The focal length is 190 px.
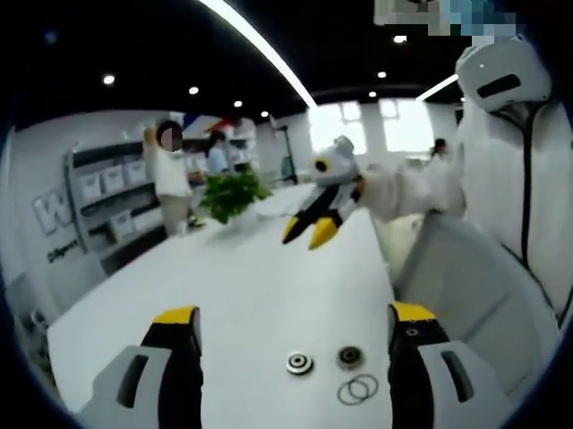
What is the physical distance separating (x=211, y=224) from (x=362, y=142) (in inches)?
180.69

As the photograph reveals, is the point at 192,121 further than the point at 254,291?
Yes

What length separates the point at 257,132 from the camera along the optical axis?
189.36 inches

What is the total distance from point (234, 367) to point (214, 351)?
6.0 cm

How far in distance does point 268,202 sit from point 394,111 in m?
4.825

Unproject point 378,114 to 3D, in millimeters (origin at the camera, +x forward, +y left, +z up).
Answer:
(4183, -2355, 2809)

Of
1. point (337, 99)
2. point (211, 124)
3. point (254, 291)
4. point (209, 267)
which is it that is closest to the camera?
point (254, 291)

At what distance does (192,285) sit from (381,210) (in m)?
0.568

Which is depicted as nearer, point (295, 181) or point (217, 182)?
point (217, 182)

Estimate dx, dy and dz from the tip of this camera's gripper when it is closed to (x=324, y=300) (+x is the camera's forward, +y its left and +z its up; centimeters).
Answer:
(27.0, -7.0, -12.1)

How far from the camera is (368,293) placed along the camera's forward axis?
0.373m

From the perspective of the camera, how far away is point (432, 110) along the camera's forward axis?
11.668 feet

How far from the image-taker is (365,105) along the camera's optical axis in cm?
420.3

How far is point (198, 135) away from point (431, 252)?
333.7 cm

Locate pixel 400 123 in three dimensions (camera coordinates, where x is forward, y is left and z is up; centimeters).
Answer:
(404.6, -296.3, 257.2)

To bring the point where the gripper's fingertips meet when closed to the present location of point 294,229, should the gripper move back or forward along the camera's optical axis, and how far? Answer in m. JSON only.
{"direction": "forward", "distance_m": 0.179}

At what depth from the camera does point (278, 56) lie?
1886 millimetres

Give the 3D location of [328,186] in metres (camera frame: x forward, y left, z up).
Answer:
(0.328, -0.066, 0.057)

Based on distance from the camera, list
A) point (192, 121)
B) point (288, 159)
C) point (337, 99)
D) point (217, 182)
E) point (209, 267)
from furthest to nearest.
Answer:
point (337, 99) > point (192, 121) > point (288, 159) > point (217, 182) > point (209, 267)

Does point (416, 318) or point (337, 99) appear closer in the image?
point (416, 318)

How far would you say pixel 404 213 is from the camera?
0.339 m

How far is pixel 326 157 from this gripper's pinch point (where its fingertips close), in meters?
0.239

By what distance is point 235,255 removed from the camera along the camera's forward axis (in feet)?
2.253

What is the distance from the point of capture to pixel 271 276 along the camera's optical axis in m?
0.517

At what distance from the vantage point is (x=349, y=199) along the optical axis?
272 mm

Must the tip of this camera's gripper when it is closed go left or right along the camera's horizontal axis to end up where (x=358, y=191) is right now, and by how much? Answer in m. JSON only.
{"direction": "right", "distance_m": 0.109}

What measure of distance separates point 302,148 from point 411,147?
3053 mm
